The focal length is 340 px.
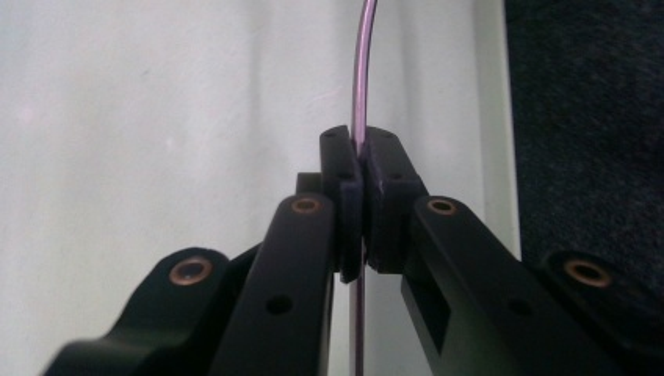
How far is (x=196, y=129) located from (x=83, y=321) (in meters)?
0.102

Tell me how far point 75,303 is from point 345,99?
0.157 meters

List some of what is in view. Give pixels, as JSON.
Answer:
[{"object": "slender handle", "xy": [359, 86]}]

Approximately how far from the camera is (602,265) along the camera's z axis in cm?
6.4

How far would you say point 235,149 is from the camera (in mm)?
163

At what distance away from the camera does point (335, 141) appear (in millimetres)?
101

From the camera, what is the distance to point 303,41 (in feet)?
0.561

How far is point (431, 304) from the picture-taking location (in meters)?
0.075

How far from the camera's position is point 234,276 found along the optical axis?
6.7cm

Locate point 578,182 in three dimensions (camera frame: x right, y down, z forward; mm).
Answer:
(127, -2, 172)

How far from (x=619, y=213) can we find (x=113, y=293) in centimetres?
24.7

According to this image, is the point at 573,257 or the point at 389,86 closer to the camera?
the point at 573,257

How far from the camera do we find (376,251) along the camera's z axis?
8.7 cm

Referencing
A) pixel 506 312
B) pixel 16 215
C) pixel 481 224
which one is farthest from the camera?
pixel 16 215

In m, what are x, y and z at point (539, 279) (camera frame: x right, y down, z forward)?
(0.040, 0.018, 0.065)

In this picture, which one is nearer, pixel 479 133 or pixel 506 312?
pixel 506 312

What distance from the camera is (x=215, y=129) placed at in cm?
16.5

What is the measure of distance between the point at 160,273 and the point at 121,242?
0.117 meters
